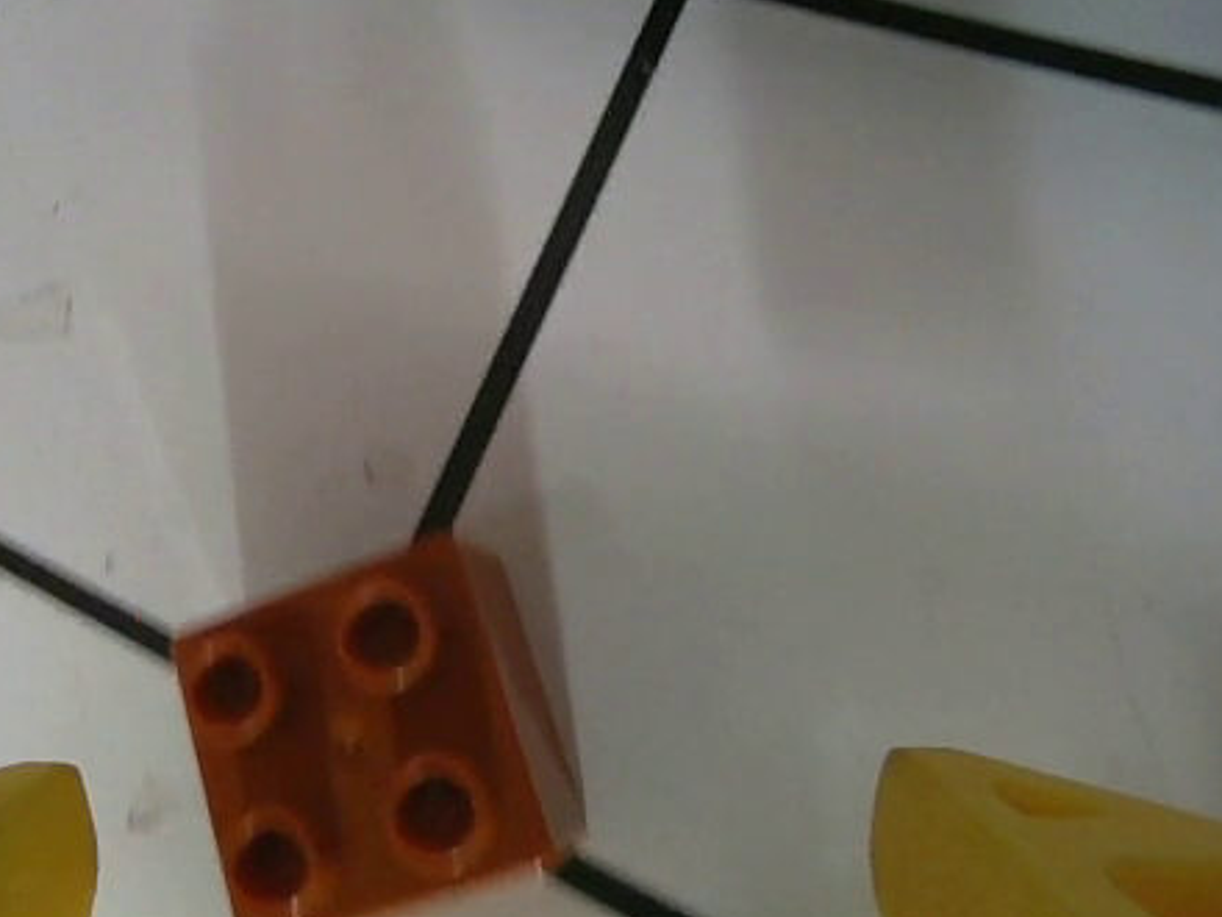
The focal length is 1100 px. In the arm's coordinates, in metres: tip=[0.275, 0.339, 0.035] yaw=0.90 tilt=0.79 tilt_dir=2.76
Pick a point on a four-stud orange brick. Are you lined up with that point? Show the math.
Four-stud orange brick: at (376, 771)
Where the gripper would land if lowered vertically: (485, 814)
Offset right in the image ≈ -0.010 m
Offset up in the image ≈ 0.003 m
Image right, in the arm's axes = (cos(yaw), sin(yaw)) = (cos(0.90), sin(0.90)) = (0.622, 0.783)
Image up, in the arm's axes = (-sin(yaw), cos(yaw)) = (-0.783, 0.622)
Move = offset right · image right + offset up · image up = -0.010 · (0.622, 0.783) + 0.003 · (-0.783, 0.622) = (-0.009, -0.006) m
Target = tip + move = (0.275, 0.339) + (-0.009, -0.006) = (0.266, 0.333) m
Length of the move = √((-0.009)² + (-0.006)²) = 0.011 m
Lined up (within 0.02 m)? 0.011 < 0.02, so yes
